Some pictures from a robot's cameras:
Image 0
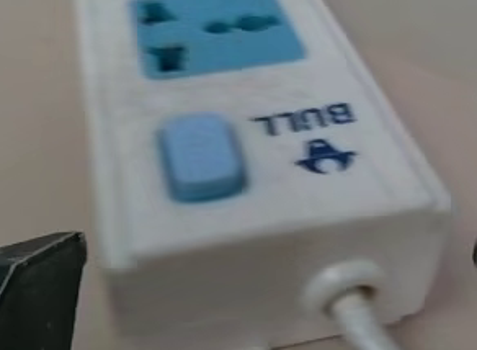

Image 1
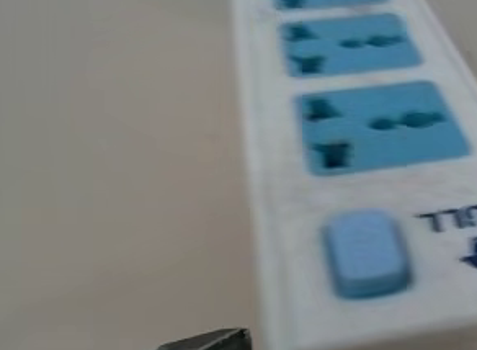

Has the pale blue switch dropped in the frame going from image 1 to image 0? no
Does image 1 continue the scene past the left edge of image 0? yes
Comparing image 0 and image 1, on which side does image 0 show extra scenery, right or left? right
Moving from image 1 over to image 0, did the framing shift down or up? down
